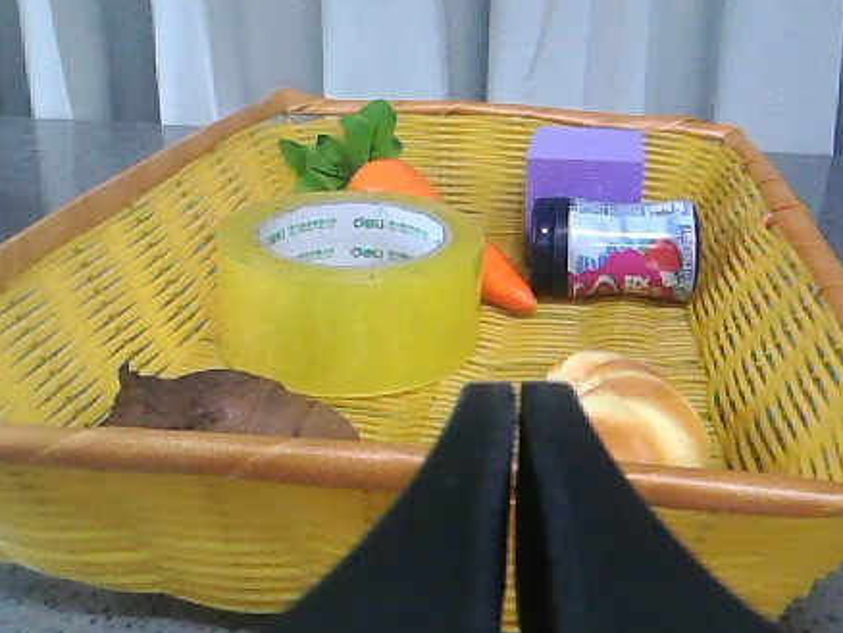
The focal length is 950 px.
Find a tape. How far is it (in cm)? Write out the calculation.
Pixel: (349, 291)
Edge pixels: (218, 294), (478, 294)
Apparent size = 478 - 218 = 260 px
Actual size: about 10.2 cm
Distance from the camera = focal length * actual size / apparent size = 950 * 10.2 / 260 = 37.3 cm
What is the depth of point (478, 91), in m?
0.776
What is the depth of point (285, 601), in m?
0.248
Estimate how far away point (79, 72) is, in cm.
75.5
